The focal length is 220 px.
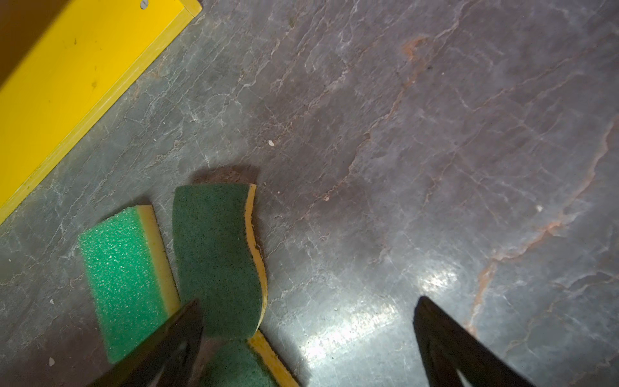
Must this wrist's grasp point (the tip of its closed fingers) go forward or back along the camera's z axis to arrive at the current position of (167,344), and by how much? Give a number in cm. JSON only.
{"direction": "back", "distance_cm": 2.2}

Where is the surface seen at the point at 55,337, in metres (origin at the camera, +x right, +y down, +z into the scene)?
(-0.268, 0.151, 0.233)

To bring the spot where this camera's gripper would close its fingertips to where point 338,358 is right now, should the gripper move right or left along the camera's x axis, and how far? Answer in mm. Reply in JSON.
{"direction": "right", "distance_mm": 27}

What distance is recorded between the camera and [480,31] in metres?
0.154

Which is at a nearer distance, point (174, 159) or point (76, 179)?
point (174, 159)

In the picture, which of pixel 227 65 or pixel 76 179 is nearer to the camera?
pixel 227 65

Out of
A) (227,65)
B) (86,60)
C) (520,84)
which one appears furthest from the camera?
(86,60)

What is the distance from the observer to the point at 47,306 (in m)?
0.237

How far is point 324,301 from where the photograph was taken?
172 mm

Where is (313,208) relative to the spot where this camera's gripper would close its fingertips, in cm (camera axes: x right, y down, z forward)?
(0.7, -3.5, 8.2)

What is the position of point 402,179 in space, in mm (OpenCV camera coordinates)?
(72, -6, 163)

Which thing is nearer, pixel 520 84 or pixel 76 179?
pixel 520 84

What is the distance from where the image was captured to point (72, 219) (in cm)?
23.4

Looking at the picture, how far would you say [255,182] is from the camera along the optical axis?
0.189 metres

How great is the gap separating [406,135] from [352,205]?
0.208 feet

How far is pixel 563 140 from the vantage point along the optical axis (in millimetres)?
141

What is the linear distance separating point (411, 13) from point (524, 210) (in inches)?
6.06

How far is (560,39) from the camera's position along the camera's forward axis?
0.472ft

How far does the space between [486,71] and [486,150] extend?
0.052 m

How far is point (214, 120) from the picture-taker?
20.0 centimetres

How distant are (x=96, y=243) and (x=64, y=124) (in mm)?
126

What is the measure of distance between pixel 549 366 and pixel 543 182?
110mm

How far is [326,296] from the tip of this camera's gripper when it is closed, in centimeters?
8.5

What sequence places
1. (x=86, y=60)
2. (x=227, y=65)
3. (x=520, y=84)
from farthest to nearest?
1. (x=86, y=60)
2. (x=227, y=65)
3. (x=520, y=84)

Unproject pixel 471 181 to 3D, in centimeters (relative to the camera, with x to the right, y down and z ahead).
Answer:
(11.7, -0.4, 15.2)

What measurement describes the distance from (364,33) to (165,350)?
0.214 m

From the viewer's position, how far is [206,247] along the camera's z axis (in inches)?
6.60
